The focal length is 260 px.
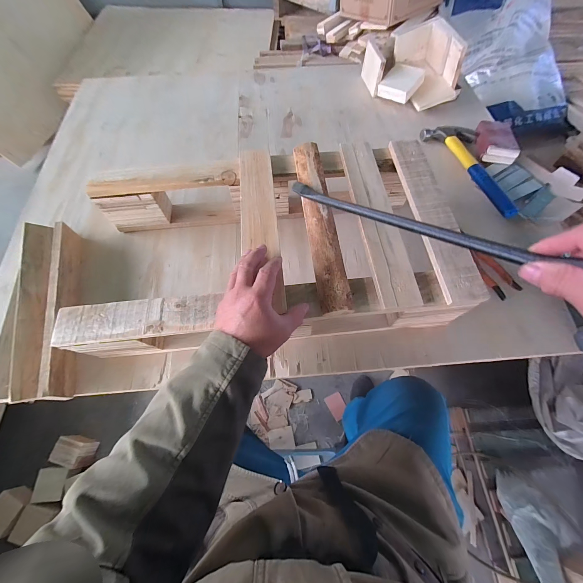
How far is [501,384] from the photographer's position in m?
1.033

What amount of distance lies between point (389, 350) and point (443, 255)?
0.195 metres

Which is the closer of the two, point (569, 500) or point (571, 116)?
point (569, 500)

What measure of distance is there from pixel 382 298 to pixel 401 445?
287mm

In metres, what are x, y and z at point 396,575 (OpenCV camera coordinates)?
(0.118, 0.319, 0.294)

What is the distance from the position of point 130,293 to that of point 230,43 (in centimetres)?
228.0

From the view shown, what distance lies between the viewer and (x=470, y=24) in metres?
1.202

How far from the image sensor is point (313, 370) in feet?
1.578

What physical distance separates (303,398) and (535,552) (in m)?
0.759

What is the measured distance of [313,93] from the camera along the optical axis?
83.3 centimetres

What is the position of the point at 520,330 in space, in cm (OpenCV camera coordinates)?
(43.6, 7.4, 50.1)

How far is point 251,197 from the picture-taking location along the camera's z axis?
1.551 feet

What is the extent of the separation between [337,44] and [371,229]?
1.425 metres

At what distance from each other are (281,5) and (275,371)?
207.2cm

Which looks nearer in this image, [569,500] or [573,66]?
[569,500]

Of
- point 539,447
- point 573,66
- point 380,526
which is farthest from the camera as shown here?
point 573,66

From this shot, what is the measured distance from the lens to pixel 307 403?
3.419 feet

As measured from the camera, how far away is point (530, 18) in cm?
100.9

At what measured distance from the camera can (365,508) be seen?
1.237ft

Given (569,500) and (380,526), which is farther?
(569,500)

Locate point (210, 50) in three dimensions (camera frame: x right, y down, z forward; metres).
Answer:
(-0.587, -1.743, 1.926)

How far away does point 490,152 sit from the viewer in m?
0.652

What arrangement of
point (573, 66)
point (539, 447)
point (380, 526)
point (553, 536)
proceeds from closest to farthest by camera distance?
point (380, 526) < point (553, 536) < point (539, 447) < point (573, 66)
